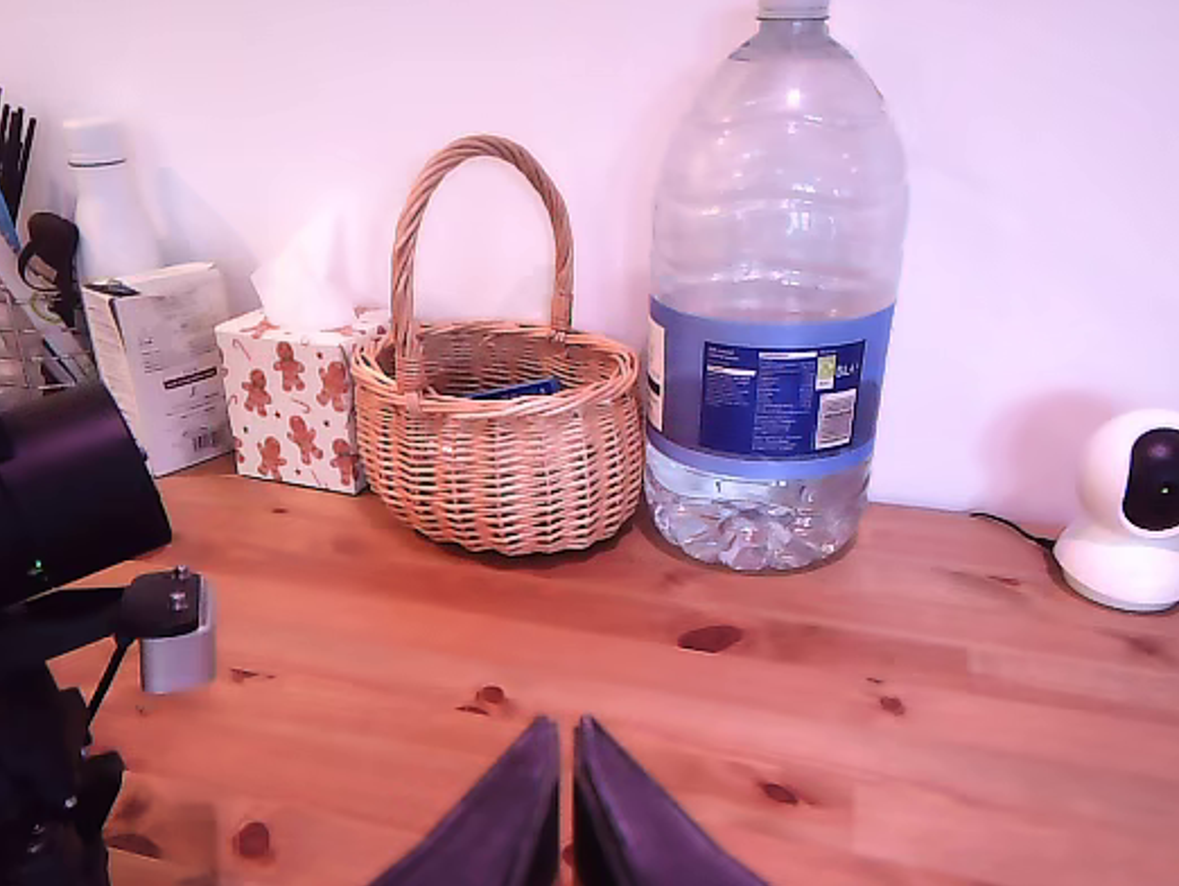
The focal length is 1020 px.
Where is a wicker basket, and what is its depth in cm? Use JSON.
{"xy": [498, 428], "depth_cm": 64.4}
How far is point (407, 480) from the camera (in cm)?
69.4
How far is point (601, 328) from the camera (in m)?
0.779
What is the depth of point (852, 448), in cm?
65.0
